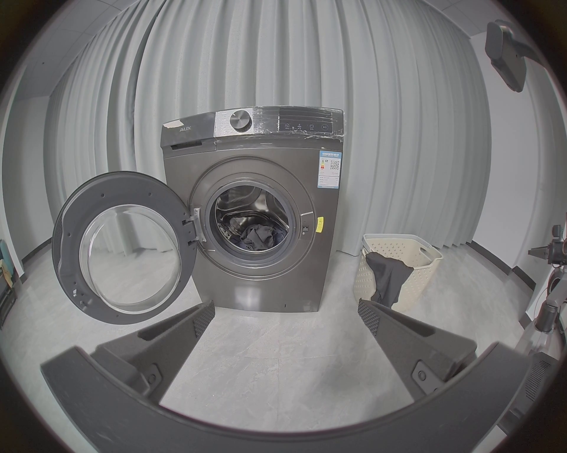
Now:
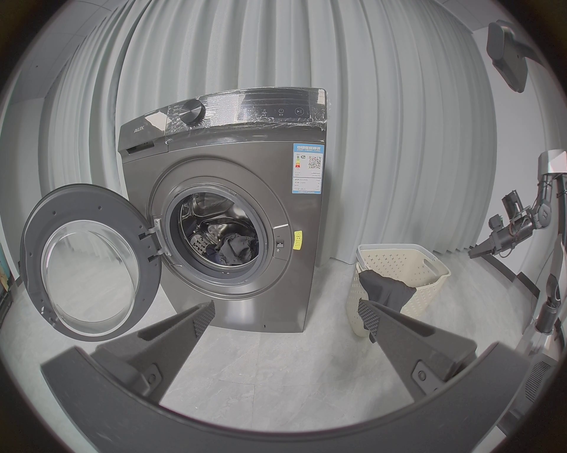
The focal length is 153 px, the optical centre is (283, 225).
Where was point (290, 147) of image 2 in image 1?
[317, 153]
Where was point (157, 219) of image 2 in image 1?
[196, 209]
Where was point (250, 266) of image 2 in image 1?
[277, 249]
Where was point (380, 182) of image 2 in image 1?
[381, 181]
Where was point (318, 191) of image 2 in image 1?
[336, 186]
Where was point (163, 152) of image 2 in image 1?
[211, 150]
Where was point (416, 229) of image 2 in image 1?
[414, 223]
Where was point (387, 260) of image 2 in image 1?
[388, 248]
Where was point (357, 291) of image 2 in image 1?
[364, 274]
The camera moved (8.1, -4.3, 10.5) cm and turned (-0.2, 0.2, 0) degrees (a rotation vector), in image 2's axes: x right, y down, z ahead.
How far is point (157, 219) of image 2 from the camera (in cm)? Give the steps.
Same point in image 1: (196, 209)
Lens distortion: too large to triangulate
Estimated depth ~ 39.0 cm
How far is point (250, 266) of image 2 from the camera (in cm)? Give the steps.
Same point in image 1: (277, 249)
Lens distortion: small
Corrected for the turn = (277, 249) rotated by (0.2, -0.2, 0) degrees = (276, 248)
Disparity in x = 276 - 250 = 26 px
Pixels from centre = 276 - 283 = -7 px
Depth = (focal length * move right - pixels from centre * move ahead) / disparity = (153 * 8.1 - (-7) * 10.5) / 26 = (1239.3 - (-73.5)) / 26 = 1312.8 / 26 = 50.5 cm
